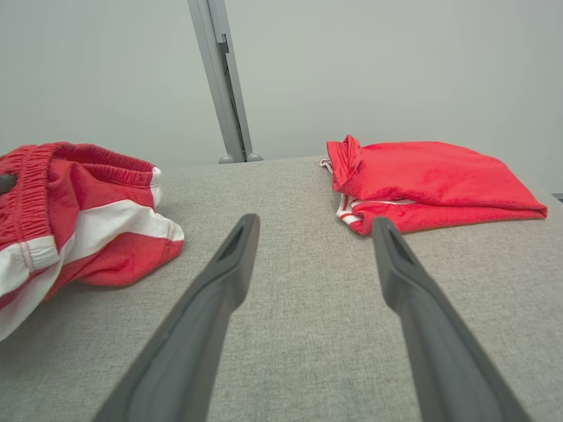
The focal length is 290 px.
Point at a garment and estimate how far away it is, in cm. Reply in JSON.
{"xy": [80, 198], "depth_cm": 19.8}
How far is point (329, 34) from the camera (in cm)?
56.2
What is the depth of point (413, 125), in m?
0.680
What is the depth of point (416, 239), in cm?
25.6
